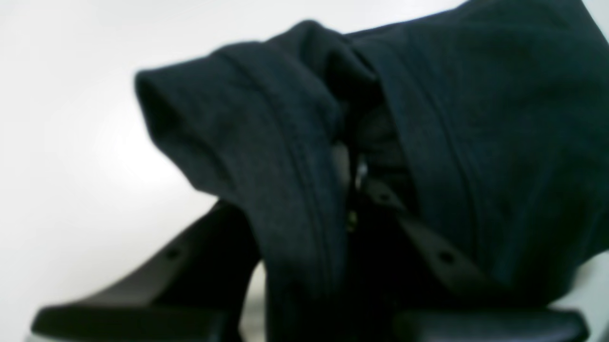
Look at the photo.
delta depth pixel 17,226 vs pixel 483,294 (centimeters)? 5 cm
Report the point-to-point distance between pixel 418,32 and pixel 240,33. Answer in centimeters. 8 cm
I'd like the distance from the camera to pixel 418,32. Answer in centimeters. 12 cm
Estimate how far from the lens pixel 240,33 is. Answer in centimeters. 12 cm
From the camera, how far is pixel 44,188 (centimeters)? 10 cm
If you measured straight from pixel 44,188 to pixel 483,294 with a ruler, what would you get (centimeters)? 15 cm
